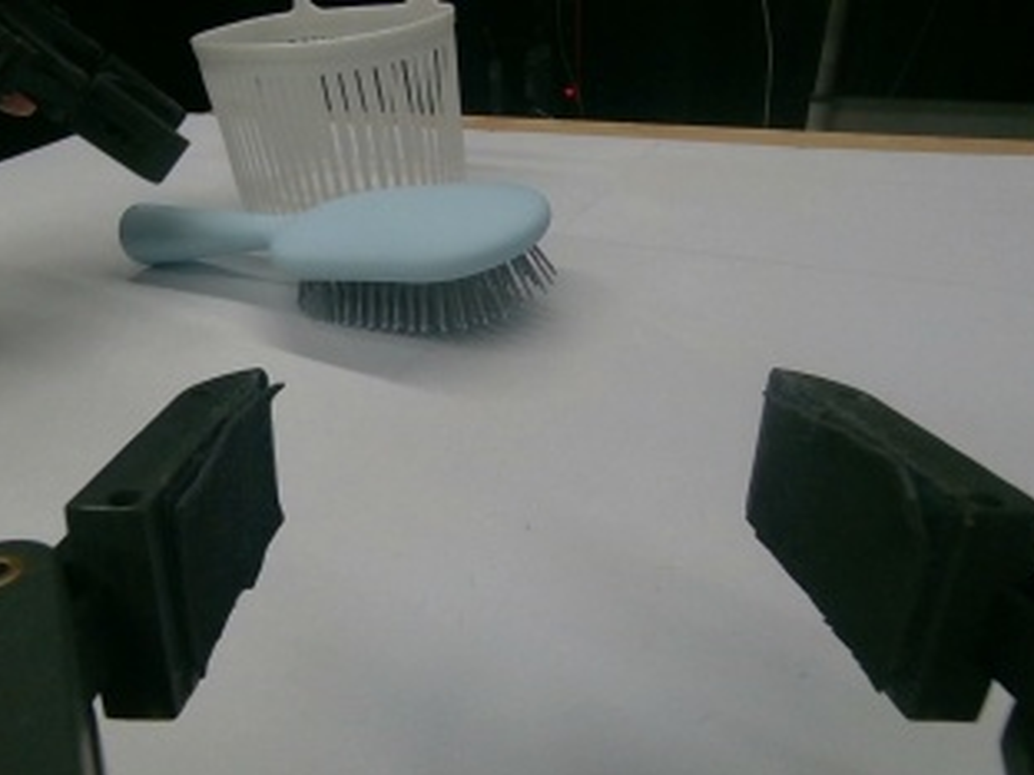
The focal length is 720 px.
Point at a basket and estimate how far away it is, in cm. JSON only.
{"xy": [326, 77], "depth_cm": 31.0}
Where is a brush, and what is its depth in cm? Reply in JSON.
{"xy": [415, 259], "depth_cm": 24.5}
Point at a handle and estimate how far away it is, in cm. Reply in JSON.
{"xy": [167, 233], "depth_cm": 33.9}
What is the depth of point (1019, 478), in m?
0.18
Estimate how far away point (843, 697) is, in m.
0.14
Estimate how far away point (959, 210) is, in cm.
31.6
